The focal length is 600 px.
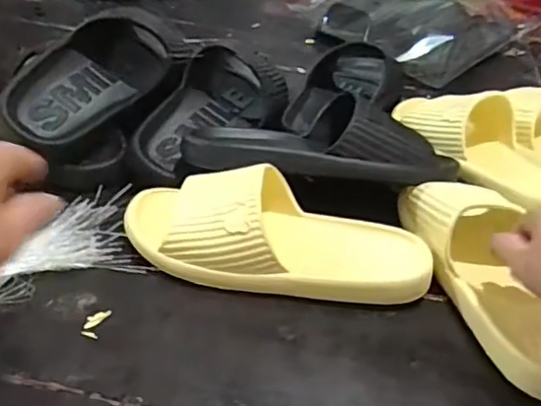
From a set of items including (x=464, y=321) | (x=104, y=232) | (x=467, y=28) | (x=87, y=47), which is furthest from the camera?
(x=467, y=28)

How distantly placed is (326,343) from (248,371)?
0.064 m

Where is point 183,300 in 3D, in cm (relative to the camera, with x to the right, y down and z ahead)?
(-6.6, 7.4, 45.6)

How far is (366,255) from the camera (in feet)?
1.557

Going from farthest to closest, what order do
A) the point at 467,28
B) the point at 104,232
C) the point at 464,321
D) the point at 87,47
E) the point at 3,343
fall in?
1. the point at 467,28
2. the point at 87,47
3. the point at 104,232
4. the point at 464,321
5. the point at 3,343

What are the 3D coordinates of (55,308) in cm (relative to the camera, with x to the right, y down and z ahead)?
(-15.6, 7.7, 43.4)

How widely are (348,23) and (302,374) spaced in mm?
650

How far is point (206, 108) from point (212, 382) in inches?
13.05

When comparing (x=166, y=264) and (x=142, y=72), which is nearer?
(x=166, y=264)

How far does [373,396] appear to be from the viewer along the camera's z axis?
0.398 meters

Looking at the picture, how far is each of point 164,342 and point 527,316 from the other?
27.3 centimetres

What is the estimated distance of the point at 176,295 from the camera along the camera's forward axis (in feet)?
1.507

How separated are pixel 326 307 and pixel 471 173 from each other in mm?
229

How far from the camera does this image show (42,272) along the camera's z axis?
0.460 m

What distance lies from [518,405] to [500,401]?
0.041 feet

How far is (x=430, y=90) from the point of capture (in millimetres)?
851

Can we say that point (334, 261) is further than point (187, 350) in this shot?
Yes

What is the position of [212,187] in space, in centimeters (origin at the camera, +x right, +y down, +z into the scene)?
(-4.7, -1.2, 49.2)

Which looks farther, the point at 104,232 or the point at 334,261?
the point at 104,232

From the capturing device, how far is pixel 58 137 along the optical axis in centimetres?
55.7

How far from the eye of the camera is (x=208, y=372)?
40.5 cm

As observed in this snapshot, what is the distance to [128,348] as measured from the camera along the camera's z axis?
1.363 ft

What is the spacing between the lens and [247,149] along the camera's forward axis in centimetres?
53.6
